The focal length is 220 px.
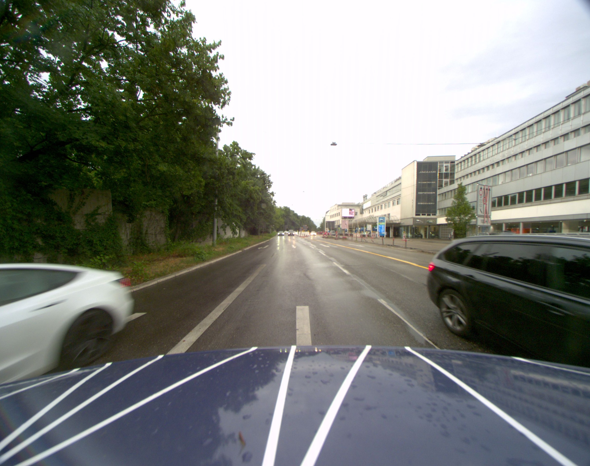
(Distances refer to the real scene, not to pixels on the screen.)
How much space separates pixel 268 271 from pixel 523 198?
147 ft

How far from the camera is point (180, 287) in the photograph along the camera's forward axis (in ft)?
23.7

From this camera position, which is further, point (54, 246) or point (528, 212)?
point (528, 212)

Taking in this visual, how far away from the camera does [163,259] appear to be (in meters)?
11.8

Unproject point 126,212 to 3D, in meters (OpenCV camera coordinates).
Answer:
(-8.22, -0.99, 10.79)

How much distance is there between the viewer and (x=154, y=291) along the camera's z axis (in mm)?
6900

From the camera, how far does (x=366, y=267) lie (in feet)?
32.0

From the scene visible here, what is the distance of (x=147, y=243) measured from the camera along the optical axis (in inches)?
509

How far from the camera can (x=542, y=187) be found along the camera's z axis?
1077 inches

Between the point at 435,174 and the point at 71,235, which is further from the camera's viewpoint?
the point at 435,174

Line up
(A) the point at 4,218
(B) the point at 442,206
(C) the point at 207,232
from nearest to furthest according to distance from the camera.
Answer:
1. (A) the point at 4,218
2. (C) the point at 207,232
3. (B) the point at 442,206

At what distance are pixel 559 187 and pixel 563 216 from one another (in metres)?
4.69

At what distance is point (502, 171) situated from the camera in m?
33.8

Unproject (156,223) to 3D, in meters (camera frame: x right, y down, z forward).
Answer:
(-8.32, -0.59, 13.28)

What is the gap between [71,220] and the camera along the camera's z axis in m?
8.04

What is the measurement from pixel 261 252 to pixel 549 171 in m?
35.2

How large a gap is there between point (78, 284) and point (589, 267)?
565cm

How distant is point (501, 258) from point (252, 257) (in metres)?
13.4

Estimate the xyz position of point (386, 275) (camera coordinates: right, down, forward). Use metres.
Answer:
(3.29, 1.52, 7.93)

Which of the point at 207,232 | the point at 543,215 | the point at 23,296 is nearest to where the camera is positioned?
the point at 23,296

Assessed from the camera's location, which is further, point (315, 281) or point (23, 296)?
point (315, 281)

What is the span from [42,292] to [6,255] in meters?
6.30

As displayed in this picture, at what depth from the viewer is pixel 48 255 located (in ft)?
24.4
